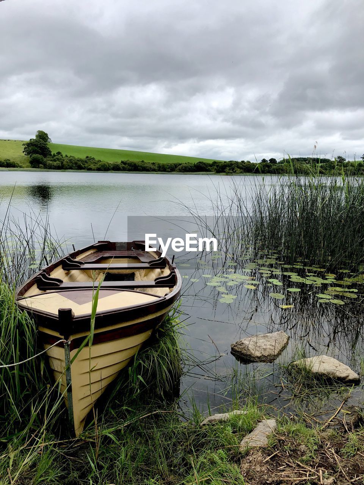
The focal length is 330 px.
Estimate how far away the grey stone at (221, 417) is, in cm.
218.8
